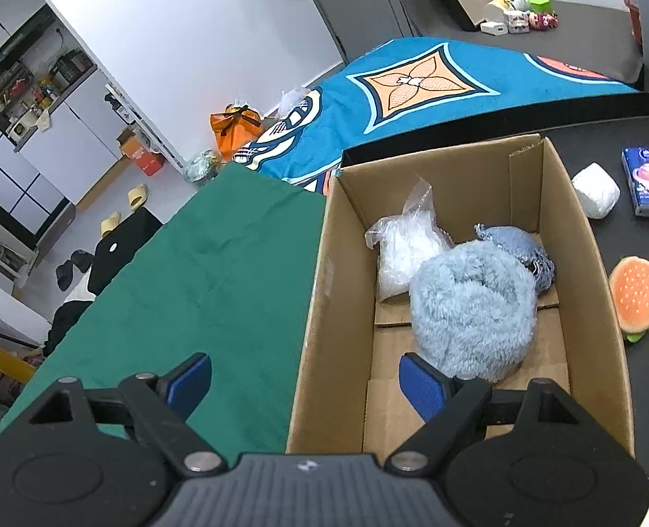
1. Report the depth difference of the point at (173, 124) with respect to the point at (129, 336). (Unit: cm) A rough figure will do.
85 cm, approximately.
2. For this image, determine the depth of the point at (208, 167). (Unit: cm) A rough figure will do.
Looks like 128 cm.
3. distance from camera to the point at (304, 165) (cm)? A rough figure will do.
The camera is 45 cm from the point at (304, 165).
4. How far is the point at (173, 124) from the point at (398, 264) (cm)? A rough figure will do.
Just about 135 cm.
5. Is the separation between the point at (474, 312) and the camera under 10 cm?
No
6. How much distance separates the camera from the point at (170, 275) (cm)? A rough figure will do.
Maybe 45 cm.
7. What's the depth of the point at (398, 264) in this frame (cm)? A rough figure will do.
Looks like 24 cm.
